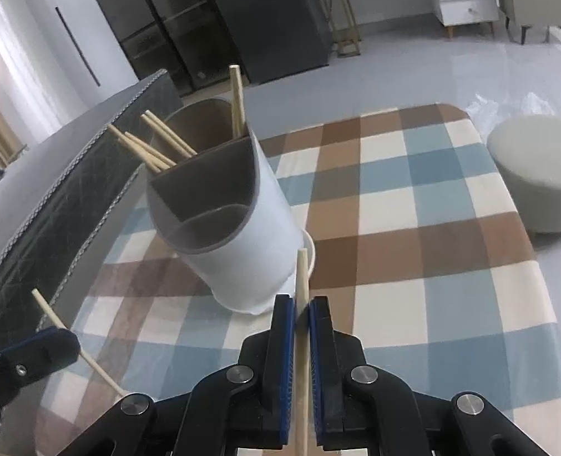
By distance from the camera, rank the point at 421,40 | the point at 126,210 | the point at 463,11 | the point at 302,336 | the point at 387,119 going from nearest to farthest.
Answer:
the point at 302,336 → the point at 387,119 → the point at 126,210 → the point at 463,11 → the point at 421,40

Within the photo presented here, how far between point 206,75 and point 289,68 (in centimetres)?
60.6

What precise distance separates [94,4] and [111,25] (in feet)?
0.734

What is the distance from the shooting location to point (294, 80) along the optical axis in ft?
5.853

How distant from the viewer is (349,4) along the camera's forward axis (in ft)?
5.768

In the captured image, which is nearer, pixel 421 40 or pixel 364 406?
pixel 364 406

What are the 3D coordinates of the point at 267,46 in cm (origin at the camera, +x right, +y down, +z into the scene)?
(-8.8, -102.4, 175.3)

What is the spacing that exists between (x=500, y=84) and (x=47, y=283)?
5.426ft

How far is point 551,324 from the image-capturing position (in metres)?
0.200

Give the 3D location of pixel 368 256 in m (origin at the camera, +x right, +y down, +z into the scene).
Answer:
(0.086, 0.028, 0.327)

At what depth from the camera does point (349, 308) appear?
296mm

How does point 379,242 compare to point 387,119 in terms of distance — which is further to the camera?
point 387,119

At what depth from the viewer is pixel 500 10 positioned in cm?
137.2

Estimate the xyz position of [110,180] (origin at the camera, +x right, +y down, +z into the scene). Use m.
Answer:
(-0.496, -0.133, 0.901)

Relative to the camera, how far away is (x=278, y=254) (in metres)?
0.290

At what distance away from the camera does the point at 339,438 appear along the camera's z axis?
0.067m

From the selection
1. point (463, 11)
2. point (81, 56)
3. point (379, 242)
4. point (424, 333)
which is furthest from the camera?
point (81, 56)

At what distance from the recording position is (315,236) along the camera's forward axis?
37.6 cm

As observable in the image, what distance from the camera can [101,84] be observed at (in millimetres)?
2232

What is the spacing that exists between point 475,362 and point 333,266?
0.552 feet

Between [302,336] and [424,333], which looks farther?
[424,333]

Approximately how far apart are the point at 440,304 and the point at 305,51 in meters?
1.823

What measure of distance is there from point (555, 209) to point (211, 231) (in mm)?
621
